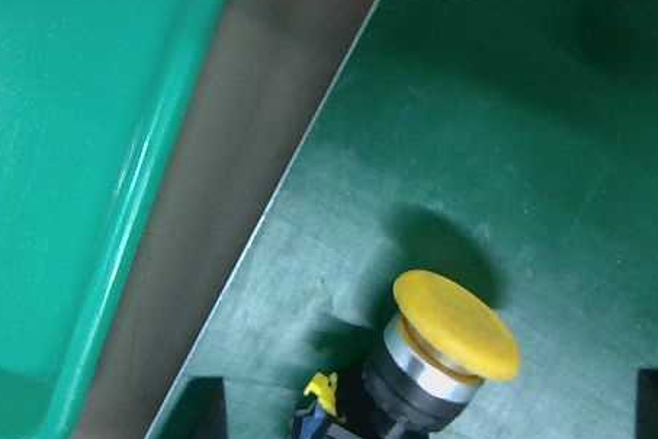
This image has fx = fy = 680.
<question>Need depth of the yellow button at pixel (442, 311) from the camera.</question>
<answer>Close to 17.9 cm.</answer>
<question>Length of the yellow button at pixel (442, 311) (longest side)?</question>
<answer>I'd put the yellow button at pixel (442, 311) at 3.9 cm.</answer>
